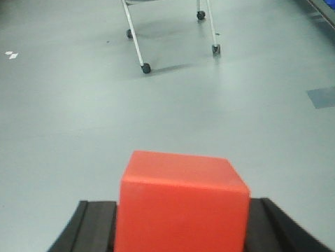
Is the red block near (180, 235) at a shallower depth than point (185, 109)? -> Yes.
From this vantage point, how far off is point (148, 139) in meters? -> 1.64
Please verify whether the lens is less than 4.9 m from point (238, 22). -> Yes.
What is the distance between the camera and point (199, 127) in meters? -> 1.60
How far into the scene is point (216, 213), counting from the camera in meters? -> 0.09
